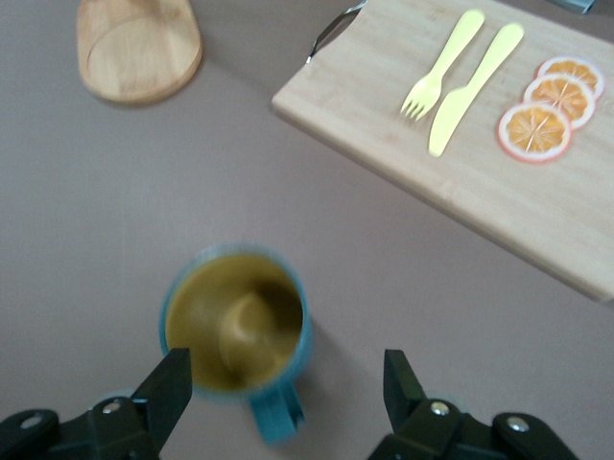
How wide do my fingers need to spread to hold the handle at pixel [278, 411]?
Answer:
2.9cm
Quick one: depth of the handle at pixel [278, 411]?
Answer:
22.2cm
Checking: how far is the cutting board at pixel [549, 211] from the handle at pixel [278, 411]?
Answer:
25.5cm
